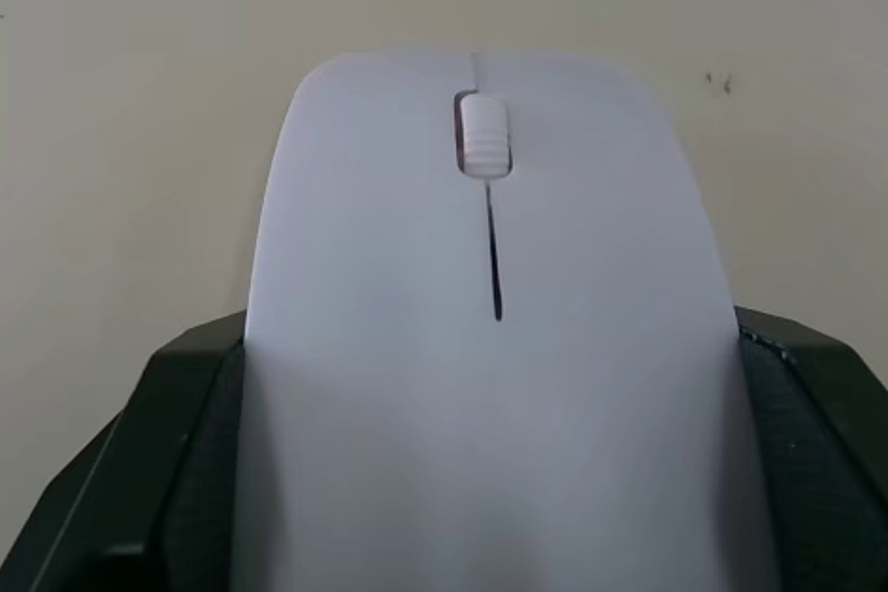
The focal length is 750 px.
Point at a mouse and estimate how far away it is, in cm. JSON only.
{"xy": [502, 513], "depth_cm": 7.2}
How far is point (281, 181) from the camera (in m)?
0.10
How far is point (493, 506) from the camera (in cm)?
7.2
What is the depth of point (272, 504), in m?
0.07
